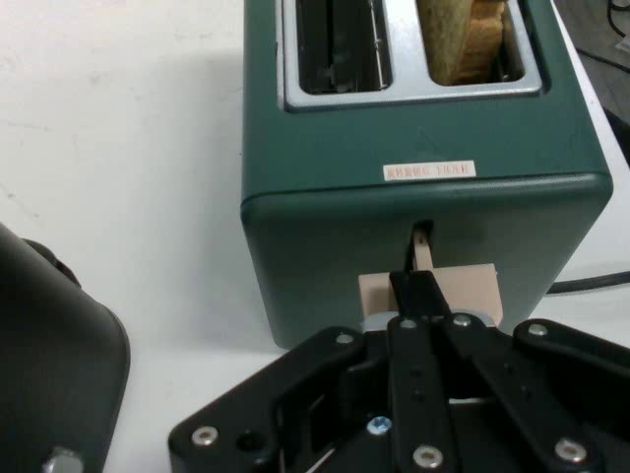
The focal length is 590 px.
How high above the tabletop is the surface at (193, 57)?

Its height is 0.0 inches.

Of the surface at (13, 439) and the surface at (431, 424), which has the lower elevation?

The surface at (13, 439) is lower.

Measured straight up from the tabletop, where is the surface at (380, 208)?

Its height is 6.1 inches.

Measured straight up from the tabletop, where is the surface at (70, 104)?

It's 0.0 inches up.

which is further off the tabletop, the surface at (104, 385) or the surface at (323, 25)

The surface at (323, 25) is higher.

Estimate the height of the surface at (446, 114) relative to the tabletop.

It's 6.3 inches up.

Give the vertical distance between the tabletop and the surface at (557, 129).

It's 6.3 inches up.

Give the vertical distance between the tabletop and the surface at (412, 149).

Its height is 6.3 inches.

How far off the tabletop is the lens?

The camera is at 12.6 inches.

